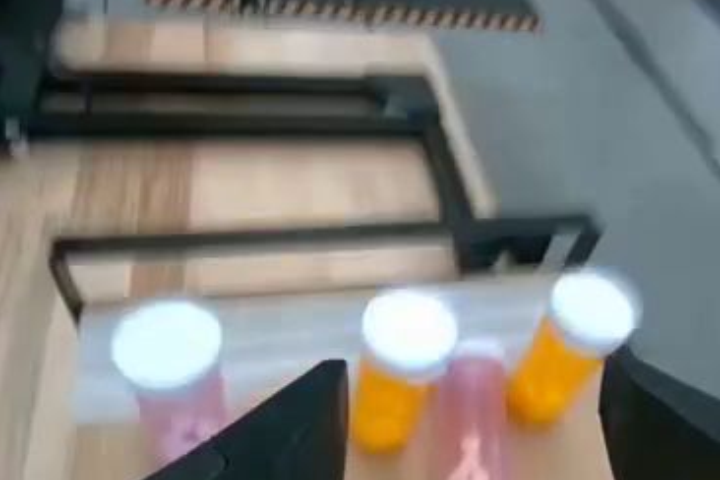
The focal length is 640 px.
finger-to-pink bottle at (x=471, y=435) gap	0.114 meters
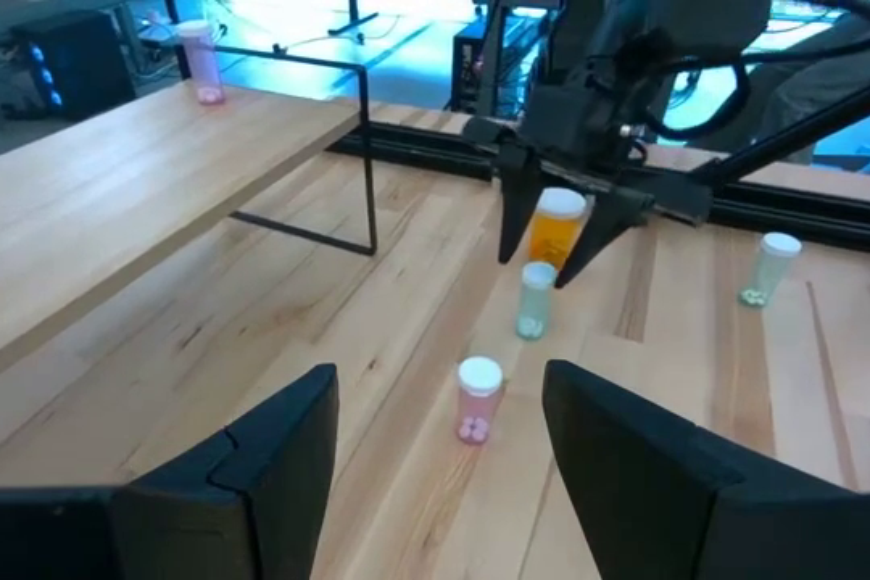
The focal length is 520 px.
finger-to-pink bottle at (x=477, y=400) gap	0.222 meters
